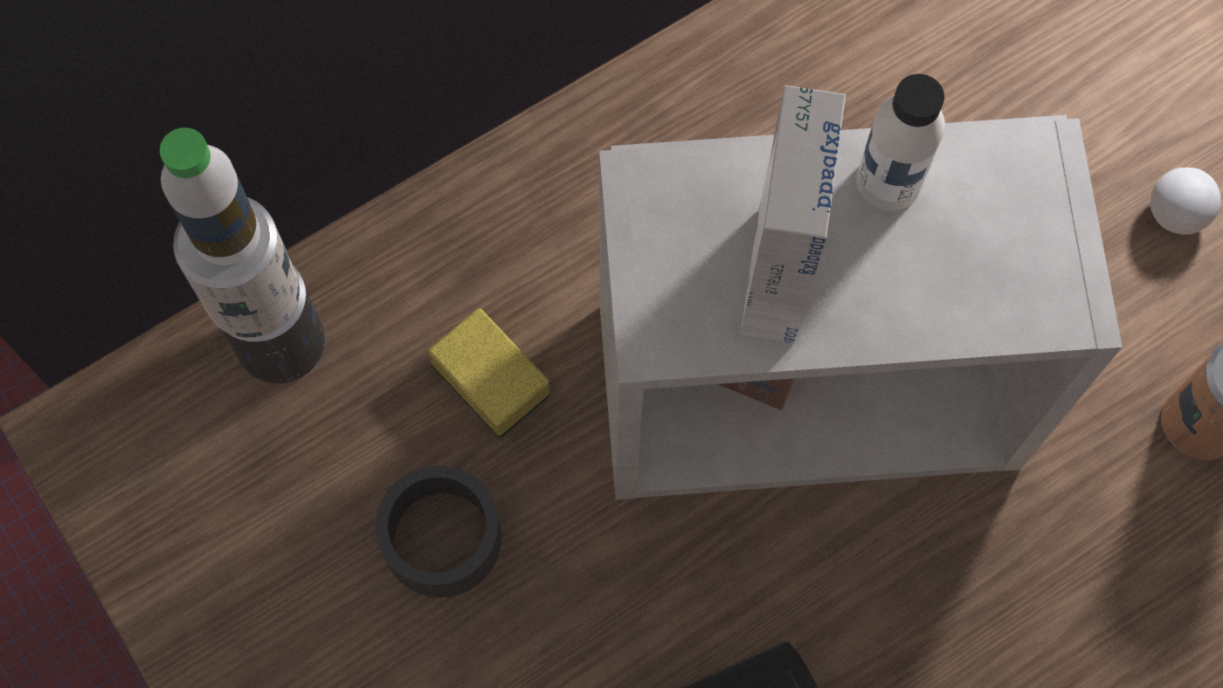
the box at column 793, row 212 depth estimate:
98 centimeters
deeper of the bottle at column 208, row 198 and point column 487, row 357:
Point column 487, row 357
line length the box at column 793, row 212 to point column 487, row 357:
48 centimeters
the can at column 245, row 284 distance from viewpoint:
124 centimeters
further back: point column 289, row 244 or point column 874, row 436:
Point column 289, row 244
